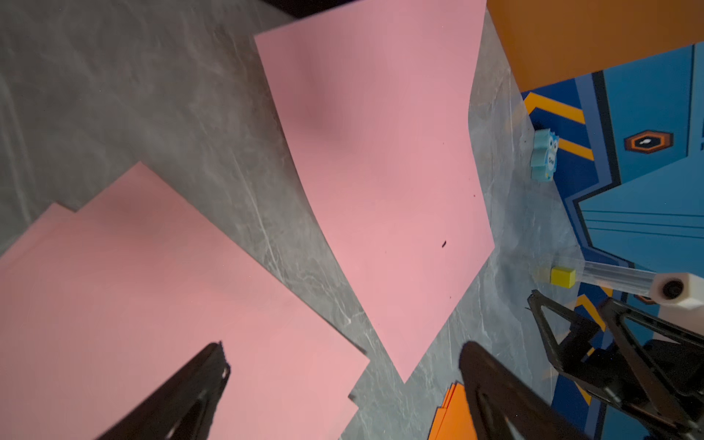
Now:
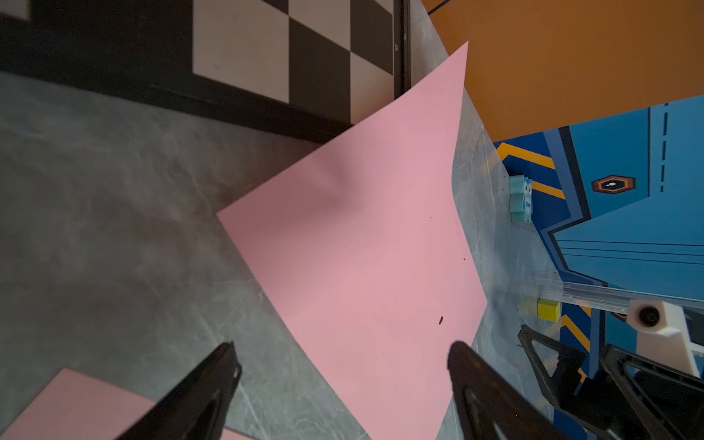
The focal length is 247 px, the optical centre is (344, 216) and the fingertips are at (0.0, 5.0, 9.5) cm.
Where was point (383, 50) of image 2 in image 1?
out of view
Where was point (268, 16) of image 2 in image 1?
out of view
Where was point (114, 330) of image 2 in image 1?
[173, 147]
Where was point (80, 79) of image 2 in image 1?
out of view
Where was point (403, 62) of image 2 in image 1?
out of view
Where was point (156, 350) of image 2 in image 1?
[201, 172]
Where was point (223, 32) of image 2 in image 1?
out of view
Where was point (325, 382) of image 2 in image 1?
[332, 254]
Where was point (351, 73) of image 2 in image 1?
out of view
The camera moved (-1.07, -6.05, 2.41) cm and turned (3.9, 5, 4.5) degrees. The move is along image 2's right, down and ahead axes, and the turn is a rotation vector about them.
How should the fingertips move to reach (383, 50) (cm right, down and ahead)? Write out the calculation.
Same point in image 1: out of view, so can't triangulate
Depth ≈ 14.5 cm
Right of the camera ≈ 2.3 cm
Down from the camera ≈ -9.1 cm
Offset = (right, down, depth) - fingertips = (2.3, -9.1, 14.5) - (0.0, 5.0, 9.5) = (2.3, -14.1, 5.0) cm
Between the fingers? no
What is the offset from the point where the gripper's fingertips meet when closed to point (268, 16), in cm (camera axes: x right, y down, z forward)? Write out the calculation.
Same point in image 1: out of view, so can't triangulate
Depth ≈ 10.0 cm
Right of the camera ≈ -3.1 cm
Down from the camera ≈ -7.6 cm
Offset = (right, down, depth) - fingertips = (-3.1, -7.6, 10.0) - (0.0, 5.0, 9.5) = (-3.1, -12.6, 0.5) cm
Between the fingers? no
